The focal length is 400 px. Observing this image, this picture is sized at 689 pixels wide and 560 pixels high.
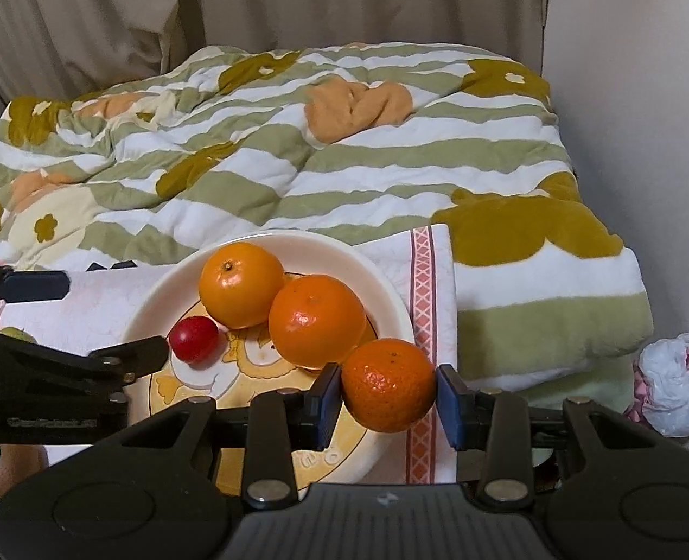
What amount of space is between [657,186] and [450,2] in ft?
2.927

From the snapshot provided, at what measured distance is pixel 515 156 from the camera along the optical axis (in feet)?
2.027

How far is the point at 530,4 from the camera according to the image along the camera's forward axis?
2.853 feet

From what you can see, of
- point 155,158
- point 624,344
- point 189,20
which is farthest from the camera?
point 189,20

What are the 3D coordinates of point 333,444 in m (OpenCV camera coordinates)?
(-0.008, 0.093, 0.218)

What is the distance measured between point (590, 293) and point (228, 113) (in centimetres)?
82.1

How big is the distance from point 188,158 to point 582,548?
32.84 inches

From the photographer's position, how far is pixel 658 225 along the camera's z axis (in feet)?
1.806

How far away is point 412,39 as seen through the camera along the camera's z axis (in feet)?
3.749

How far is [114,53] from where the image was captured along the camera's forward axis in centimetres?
107.8

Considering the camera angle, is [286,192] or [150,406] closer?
[150,406]

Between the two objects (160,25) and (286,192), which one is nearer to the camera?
(286,192)

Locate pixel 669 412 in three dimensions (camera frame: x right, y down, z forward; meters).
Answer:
(0.463, 0.196, 0.425)

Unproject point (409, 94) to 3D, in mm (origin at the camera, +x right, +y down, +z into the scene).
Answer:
(127, -379, 762)

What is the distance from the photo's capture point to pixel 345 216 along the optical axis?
0.557 metres

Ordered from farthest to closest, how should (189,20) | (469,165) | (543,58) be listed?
(189,20), (543,58), (469,165)

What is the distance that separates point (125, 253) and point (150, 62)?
98.1 cm

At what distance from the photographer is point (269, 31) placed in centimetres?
116.8

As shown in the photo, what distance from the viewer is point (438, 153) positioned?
0.663 metres

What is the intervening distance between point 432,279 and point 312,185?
1.449ft

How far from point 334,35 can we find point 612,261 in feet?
3.787

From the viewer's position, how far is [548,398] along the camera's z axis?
0.414 m
